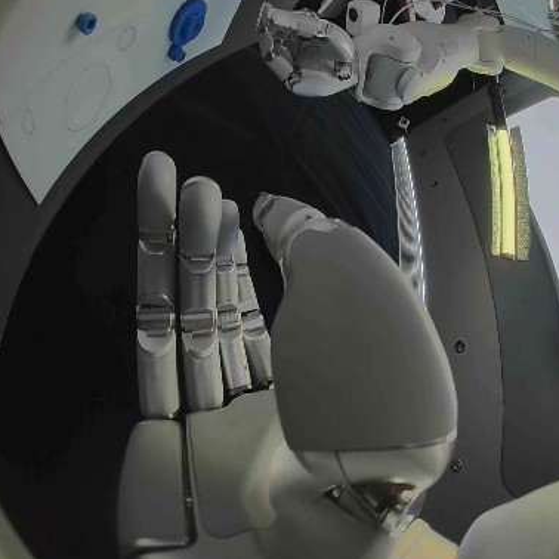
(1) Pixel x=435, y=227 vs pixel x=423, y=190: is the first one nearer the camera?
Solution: yes
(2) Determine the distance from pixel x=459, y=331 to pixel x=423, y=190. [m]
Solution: about 1.24 m
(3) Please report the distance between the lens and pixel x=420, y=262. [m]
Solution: about 1.39 m
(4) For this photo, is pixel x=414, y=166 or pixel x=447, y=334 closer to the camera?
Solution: pixel x=447, y=334
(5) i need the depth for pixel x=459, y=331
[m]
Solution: about 0.97 m
